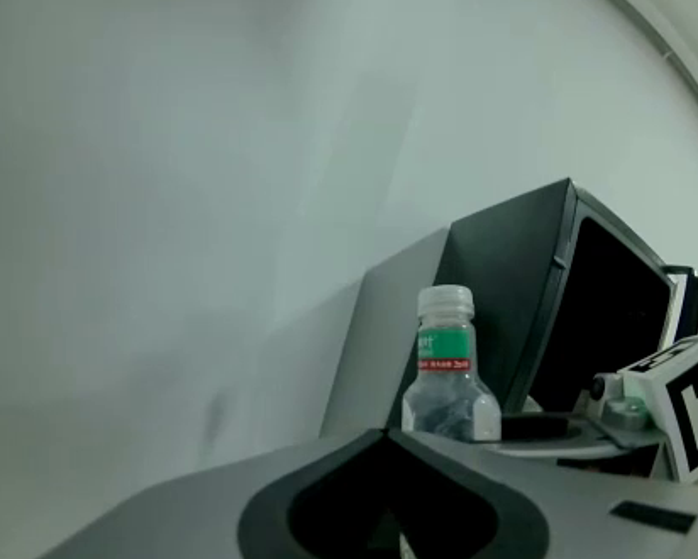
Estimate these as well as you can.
Please compute the straight-line distance between point (231, 158) and the bottle at (446, 375). Give it in centimetres.
=> They're about 54.8 cm apart.
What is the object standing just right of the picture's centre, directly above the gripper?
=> It is a clear plastic bottle with a white cap and a green and red label.
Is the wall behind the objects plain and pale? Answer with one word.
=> Yes
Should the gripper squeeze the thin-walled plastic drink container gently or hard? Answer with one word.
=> Gently
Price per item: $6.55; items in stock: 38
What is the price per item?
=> It is $6.55.
